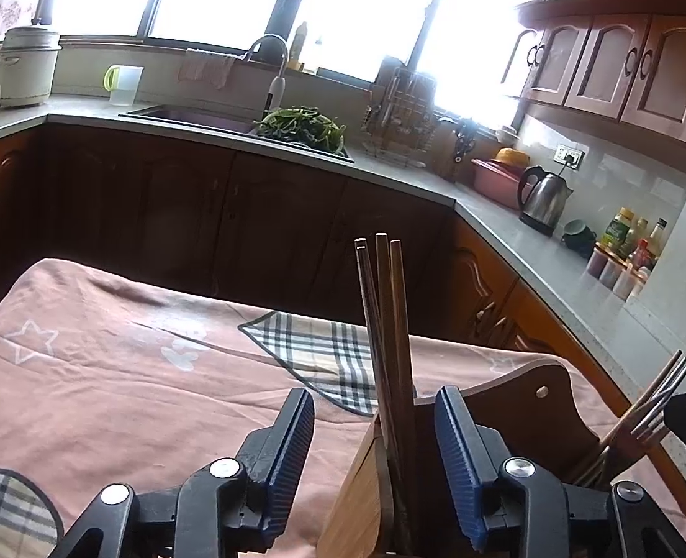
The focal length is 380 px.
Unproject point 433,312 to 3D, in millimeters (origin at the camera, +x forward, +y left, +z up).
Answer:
(1184, -283, -106)

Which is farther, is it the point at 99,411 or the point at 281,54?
the point at 281,54

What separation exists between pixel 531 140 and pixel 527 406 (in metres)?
1.91

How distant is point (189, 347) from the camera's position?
1.146ft

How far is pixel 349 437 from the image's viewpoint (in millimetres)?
313

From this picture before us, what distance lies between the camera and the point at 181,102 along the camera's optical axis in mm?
1421

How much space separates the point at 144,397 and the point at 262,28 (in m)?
1.78

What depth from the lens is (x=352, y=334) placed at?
17.67 inches

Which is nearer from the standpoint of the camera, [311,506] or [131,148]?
[311,506]

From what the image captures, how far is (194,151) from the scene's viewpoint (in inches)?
41.10

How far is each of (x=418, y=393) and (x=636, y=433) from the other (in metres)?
0.25

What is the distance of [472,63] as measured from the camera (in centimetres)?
165.6

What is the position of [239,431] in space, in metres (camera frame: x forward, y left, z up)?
(0.285, 0.085, -0.121)

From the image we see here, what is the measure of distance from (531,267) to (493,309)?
155mm

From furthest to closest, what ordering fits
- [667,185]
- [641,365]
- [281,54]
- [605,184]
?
[281,54]
[605,184]
[667,185]
[641,365]

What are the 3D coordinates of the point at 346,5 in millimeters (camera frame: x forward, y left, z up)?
(1486, 10, 1297)

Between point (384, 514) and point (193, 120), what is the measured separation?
4.800 ft

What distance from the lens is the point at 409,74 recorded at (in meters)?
1.35

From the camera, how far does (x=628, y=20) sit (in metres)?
0.75

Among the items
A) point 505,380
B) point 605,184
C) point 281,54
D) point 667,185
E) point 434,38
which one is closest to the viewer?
point 505,380

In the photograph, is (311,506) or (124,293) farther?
(124,293)

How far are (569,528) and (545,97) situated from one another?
5.008 feet

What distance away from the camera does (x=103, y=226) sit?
111.3 cm
